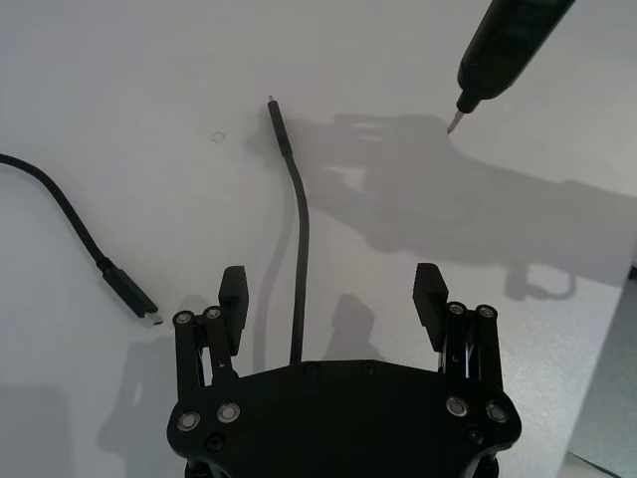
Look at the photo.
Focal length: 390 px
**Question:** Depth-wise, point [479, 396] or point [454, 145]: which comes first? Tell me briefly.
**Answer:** Point [479, 396] is closer to the camera.

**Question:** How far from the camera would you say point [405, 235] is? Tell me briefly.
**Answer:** Looks like 22.7 centimeters.

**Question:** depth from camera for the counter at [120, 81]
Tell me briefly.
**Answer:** It's roughly 23.0 centimeters from the lens.

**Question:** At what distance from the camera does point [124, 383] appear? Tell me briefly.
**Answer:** It's 16.2 centimeters away.

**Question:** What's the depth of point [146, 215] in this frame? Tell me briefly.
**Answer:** I'd say 19.6 centimeters.

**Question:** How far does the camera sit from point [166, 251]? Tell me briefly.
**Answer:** Point [166, 251] sits about 19.0 centimeters away.

